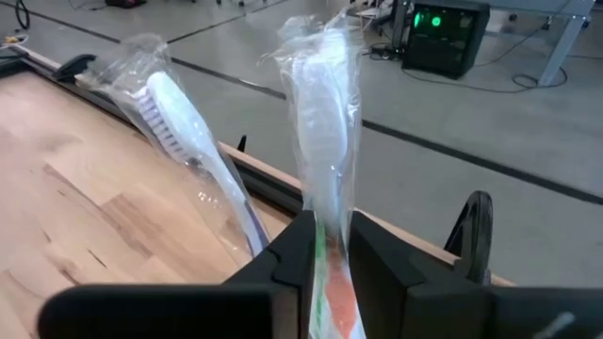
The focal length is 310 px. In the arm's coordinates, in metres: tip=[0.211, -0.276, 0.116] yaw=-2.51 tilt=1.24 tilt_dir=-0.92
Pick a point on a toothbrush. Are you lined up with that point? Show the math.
Toothbrush: at (172, 118)
Spot straight below the gripper: (331, 222)
Error right in the picture: about -0.054 m
Error up in the picture: about 0.020 m
Picture right, in the arm's axes = (cos(yaw), sin(yaw)) = (cos(-2.51), sin(-2.51)) = (-0.807, -0.590)
Picture up, in the arm's axes = (-sin(yaw), cos(yaw)) = (0.590, -0.807)
Move = error right * picture right + error up * picture up = -0.054 * (-0.807, -0.590) + 0.020 * (0.590, -0.807) = (0.055, 0.016) m
New position = tip + move = (0.211, -0.276) + (0.055, 0.016) = (0.266, -0.260) m
Distance to move = sqrt(0.055^2 + 0.016^2) = 0.057 m
Lined up (within 0.02 m)? 0.057 >= 0.02, so no
